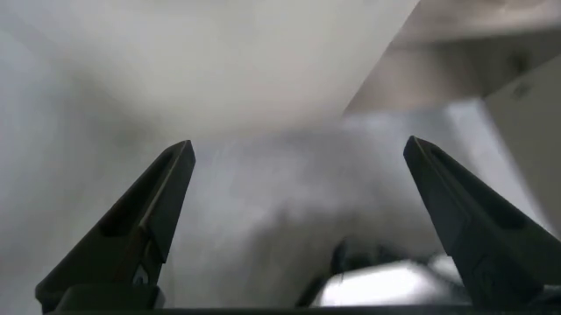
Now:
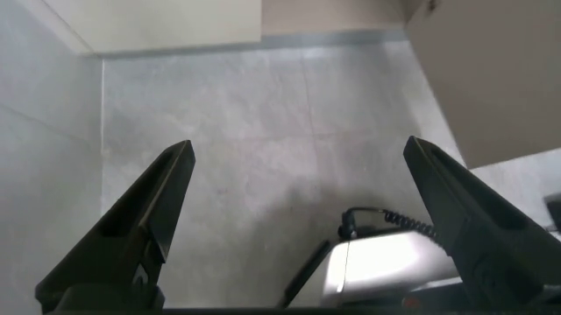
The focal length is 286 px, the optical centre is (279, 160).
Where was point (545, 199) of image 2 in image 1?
out of view
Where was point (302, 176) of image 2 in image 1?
hidden
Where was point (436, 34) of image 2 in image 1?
[524, 119]
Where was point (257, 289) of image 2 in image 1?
out of view
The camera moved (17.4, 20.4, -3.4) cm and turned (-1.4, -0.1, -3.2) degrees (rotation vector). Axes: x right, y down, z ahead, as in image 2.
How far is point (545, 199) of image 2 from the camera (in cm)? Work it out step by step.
Match in image 1: out of view, so can't triangulate
Depth by eye: about 79.0 cm
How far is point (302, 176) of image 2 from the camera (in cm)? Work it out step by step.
Match in image 1: hidden, so can't triangulate
Depth by eye: about 75.1 cm
